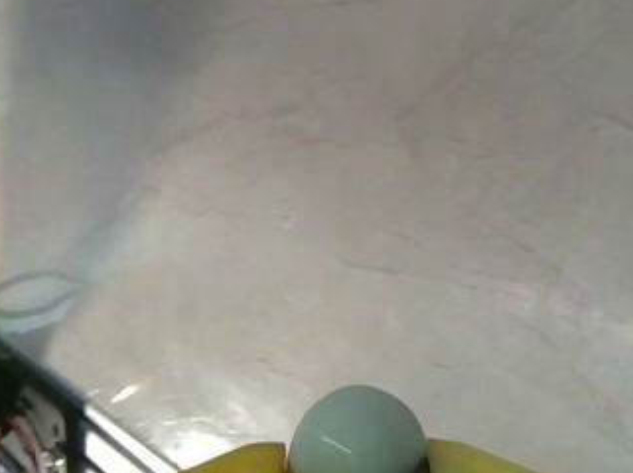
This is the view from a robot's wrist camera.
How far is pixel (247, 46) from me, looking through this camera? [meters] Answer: It's about 0.315 m away.
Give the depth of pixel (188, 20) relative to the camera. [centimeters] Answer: About 33.6 cm from the camera.
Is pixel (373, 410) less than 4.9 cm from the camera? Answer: No.
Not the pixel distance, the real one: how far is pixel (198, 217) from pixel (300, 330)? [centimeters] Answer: Estimated: 7.5 cm.
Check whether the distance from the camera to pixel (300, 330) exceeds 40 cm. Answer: No.
